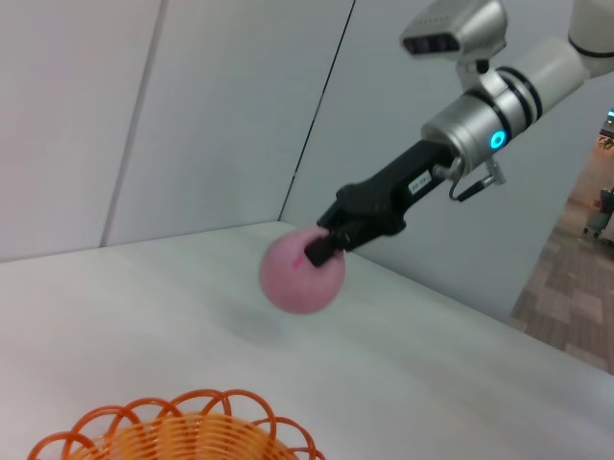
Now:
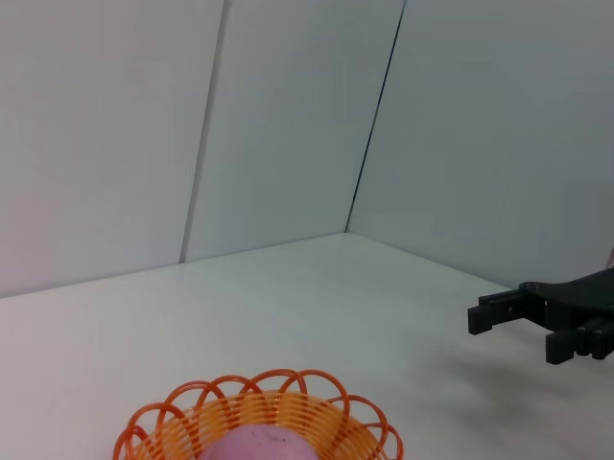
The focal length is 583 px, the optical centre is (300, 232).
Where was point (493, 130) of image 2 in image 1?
hidden
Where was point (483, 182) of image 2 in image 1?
hidden
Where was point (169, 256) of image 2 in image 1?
[89, 239]
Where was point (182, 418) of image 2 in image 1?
[91, 447]
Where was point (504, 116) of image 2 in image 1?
hidden
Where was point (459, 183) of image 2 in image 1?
hidden
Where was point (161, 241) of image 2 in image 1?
[79, 224]
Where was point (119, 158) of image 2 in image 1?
[36, 132]
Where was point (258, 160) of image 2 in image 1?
[193, 142]
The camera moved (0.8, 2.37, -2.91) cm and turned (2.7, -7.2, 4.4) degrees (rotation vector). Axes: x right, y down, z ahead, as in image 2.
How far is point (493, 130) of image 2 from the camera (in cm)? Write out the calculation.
In image 1: hidden, so can't triangulate
Depth ≈ 85.5 cm
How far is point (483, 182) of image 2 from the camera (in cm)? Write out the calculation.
In image 1: hidden, so can't triangulate
Depth ≈ 87.0 cm
